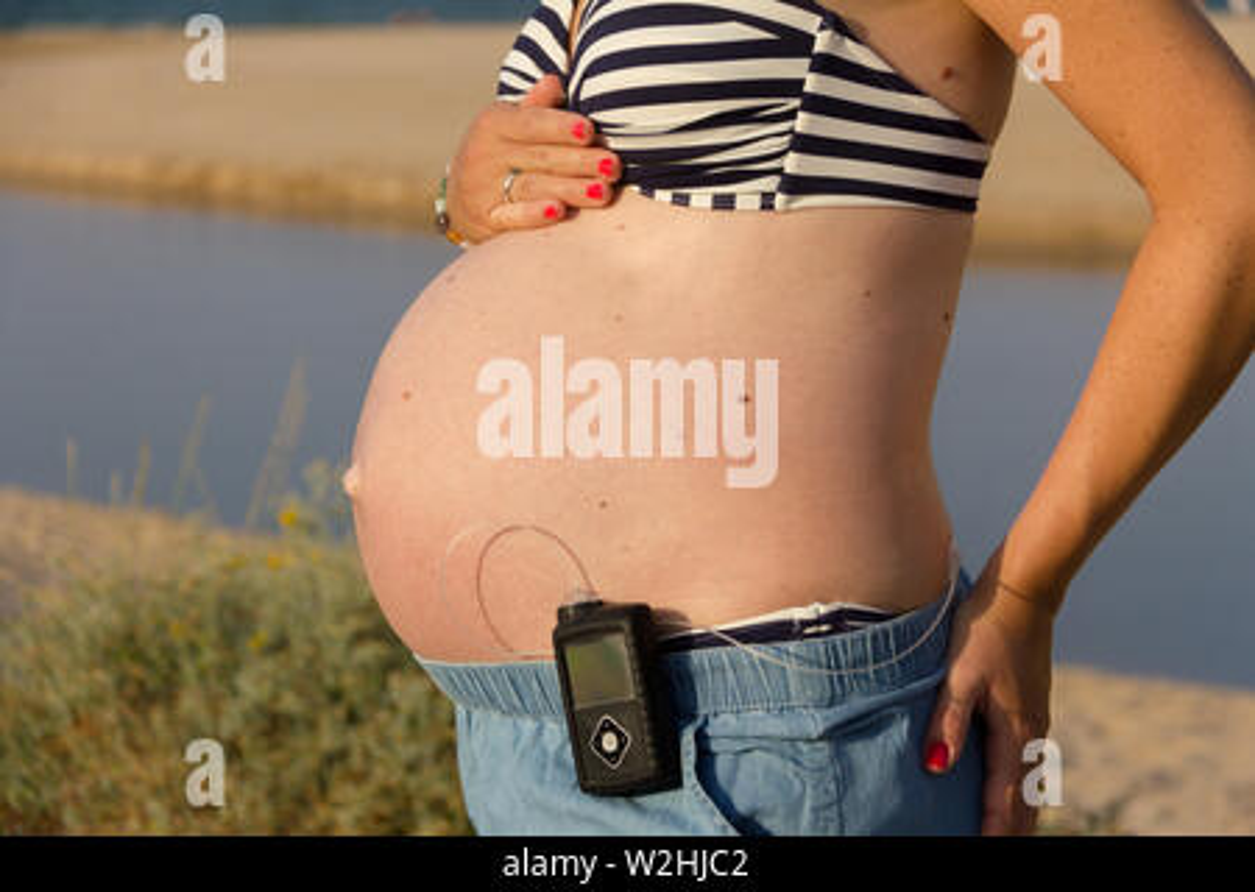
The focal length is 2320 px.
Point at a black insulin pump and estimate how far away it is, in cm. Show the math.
Location: (614, 701)
Edge pixels: (592, 600), (637, 793)
Size in pixels = √((637 − 592)² + (793 − 600)²) = 198 px
Actual size ≈ 9.6 cm
Depth = focal length × actual size / size in pixels = 2320 × 9.6 / 198 = 112.5 cm
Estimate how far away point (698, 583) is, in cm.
114.1
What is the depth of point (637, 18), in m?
1.136
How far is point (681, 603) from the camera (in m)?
1.145
